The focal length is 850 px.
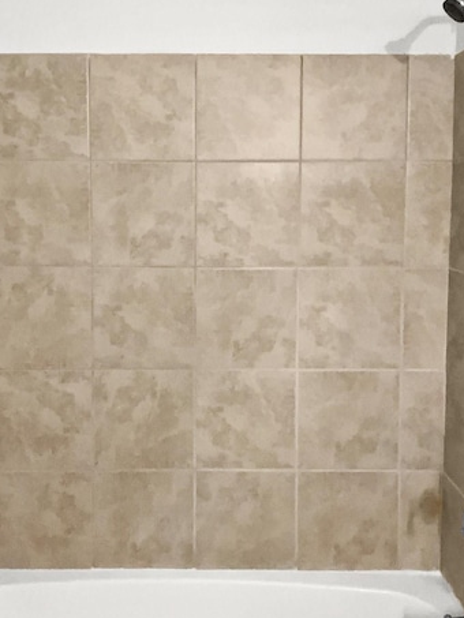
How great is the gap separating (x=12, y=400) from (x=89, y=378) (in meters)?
0.19

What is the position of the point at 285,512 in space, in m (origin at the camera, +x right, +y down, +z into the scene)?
(0.13, 0.50, 2.05)

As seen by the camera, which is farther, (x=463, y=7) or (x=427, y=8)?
(x=427, y=8)

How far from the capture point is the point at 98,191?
1.97 metres

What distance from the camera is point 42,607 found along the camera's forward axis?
197cm

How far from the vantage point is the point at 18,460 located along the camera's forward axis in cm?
202

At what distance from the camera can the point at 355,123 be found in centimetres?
199

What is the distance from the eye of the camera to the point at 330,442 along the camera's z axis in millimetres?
2038

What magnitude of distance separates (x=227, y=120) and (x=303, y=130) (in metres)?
0.18

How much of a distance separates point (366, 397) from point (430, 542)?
398mm

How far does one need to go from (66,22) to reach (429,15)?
825 millimetres

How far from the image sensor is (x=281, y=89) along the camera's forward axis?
1.97 meters

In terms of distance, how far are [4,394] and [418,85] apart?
1.21 metres

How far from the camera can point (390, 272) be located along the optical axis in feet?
6.60

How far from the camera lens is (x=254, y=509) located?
6.70 ft

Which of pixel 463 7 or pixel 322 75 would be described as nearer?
pixel 463 7

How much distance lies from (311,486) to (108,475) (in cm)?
49

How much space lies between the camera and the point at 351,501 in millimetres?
2052

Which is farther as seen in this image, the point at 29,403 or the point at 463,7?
the point at 29,403

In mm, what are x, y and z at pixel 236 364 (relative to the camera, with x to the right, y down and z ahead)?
(11, 134, 2015)

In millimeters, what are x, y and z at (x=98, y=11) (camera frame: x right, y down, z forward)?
(-303, -673, 1947)
